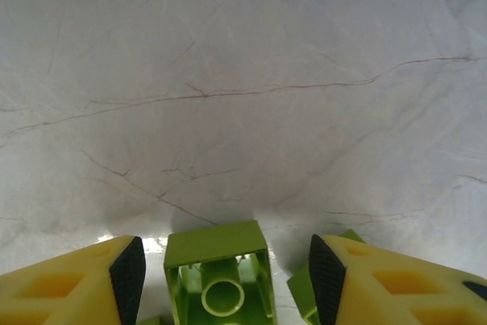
Q1. sideways move needed to align with the green brick @ <217, 280> (inches)?
A1. 0.1 to the left

